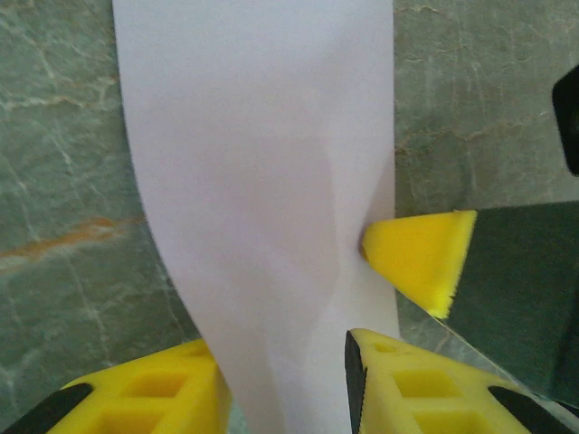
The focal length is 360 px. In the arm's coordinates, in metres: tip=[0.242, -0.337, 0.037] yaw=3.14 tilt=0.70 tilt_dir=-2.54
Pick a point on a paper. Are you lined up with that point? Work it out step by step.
Paper: pixel (262, 181)
Going straight down, the gripper lands at: (252, 325)
Gap right in the image ≈ 0.005 m
Gap up in the image ≈ 0.044 m
Image right, in the arm's axes = (cos(yaw), sin(yaw)) = (cos(3.14), sin(3.14)) = (-1.000, 0.002)
Image up, in the arm's axes = (-sin(yaw), cos(yaw)) = (-0.002, -1.000)
Move = gap right × image right + gap up × image up = 0.005 × (-1.000, 0.002) + 0.044 × (-0.002, -1.000) = (-0.005, -0.044) m
New position = tip + move = (0.242, -0.337) + (-0.005, -0.044) = (0.237, -0.381) m
Distance to move = √((-0.005)² + (-0.044)²) = 0.044 m
Lined up (within 0.02 m)? 0.044 ≥ 0.02, so no
